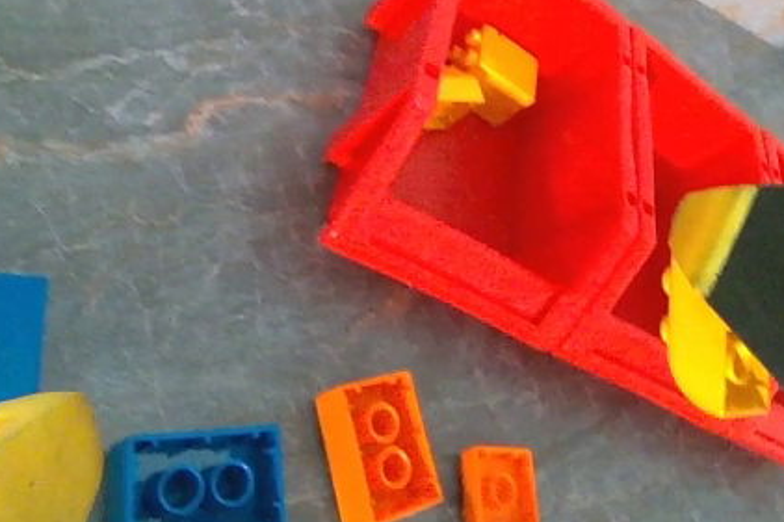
What's the offset between my fingertips and the orange brick seen at x=381, y=450, per axis of my own frame?
0.025 m left, 0.139 m down, 0.122 m forward
Is the small orange square seen at x=502, y=491 less than 0.5 m from the gripper's fingertips?
yes
Which way should the end effector shift to line up with the blue brick seen at x=196, y=491, left or right?
left
Determine the vertical component, in the gripper camera image, of the blue brick seen at x=196, y=491's offset from the gripper's pointing line.
0.112 m down
